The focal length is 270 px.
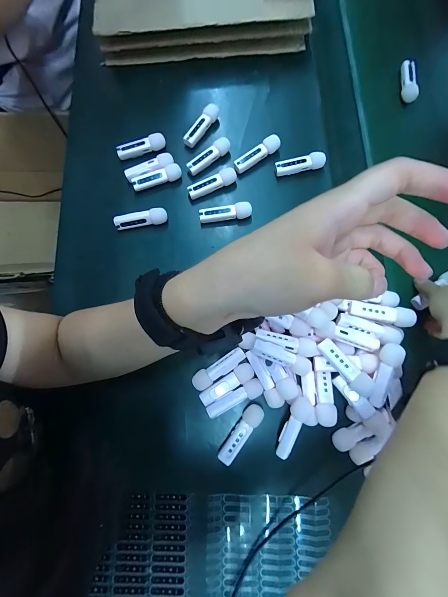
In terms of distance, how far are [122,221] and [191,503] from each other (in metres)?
0.323

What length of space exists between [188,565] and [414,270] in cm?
33.2

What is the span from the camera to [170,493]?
0.928 feet

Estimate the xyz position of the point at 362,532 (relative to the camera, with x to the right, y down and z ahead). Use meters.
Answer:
(0.084, 0.143, 0.165)

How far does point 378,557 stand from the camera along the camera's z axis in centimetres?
15.2

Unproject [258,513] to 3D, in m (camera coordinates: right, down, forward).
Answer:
(0.035, 0.219, 0.276)

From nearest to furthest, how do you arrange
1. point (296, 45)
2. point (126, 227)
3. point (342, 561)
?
point (342, 561) → point (126, 227) → point (296, 45)

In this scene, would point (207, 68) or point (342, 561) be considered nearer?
point (342, 561)

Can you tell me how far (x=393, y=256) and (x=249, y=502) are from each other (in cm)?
27.1

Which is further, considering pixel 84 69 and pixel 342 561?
pixel 84 69

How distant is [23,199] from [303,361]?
83.7 cm

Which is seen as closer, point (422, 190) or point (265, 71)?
point (422, 190)

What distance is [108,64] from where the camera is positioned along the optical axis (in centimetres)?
40.7

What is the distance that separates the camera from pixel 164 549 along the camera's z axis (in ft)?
0.890

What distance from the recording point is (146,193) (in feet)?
1.178

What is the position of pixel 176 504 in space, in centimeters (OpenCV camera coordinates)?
(-4.9, 21.2, 27.9)

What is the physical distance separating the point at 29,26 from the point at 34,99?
101 mm

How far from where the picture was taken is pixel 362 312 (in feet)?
0.948

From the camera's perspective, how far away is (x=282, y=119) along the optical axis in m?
0.406

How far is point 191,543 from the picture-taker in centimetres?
27.2

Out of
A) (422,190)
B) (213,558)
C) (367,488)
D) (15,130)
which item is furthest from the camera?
(15,130)

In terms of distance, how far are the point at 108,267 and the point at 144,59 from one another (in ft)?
1.037

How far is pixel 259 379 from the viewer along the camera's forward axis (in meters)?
0.289
